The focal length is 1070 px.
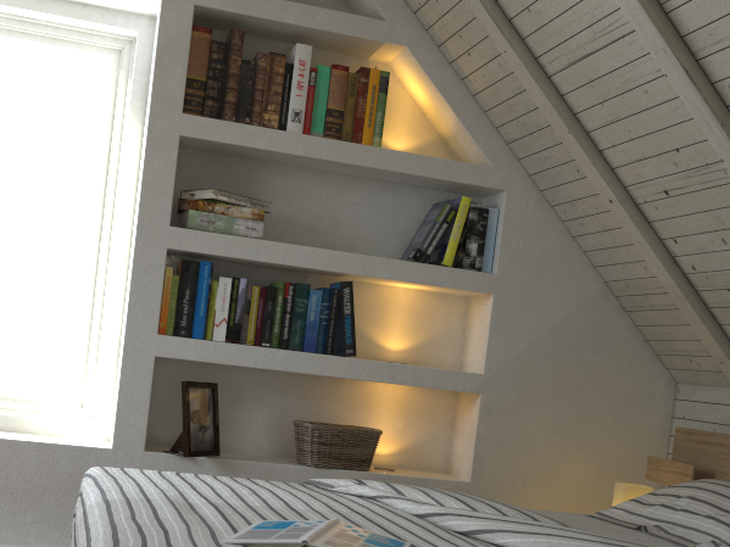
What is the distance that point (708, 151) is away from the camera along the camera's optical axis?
262 cm

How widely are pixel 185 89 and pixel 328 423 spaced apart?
112cm

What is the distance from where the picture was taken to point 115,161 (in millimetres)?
3448

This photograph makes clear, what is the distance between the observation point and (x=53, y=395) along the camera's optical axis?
11.2ft

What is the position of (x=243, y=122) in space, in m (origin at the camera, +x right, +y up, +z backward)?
(-0.37, 0.45, -3.30)

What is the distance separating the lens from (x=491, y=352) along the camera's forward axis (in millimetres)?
3438

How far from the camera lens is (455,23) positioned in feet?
10.6

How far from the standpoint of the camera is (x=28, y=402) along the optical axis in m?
3.34

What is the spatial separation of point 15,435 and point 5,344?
369 millimetres

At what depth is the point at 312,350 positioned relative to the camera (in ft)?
10.9

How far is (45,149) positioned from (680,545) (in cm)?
226

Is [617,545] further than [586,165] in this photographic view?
No

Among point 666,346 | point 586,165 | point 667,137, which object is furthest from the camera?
point 666,346

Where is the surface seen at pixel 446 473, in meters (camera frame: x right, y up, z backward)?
(0.28, -0.68, -3.59)

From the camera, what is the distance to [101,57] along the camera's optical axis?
3.53m

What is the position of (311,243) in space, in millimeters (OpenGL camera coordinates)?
(-174, 95, -3510)

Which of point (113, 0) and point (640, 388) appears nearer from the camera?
point (113, 0)

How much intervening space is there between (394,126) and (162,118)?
794mm

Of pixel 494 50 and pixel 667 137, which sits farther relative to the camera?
pixel 494 50

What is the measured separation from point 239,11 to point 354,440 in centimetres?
133

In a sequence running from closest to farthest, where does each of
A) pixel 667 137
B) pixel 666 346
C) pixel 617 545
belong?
1. pixel 617 545
2. pixel 667 137
3. pixel 666 346

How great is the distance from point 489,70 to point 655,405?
124 centimetres

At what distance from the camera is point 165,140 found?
126 inches
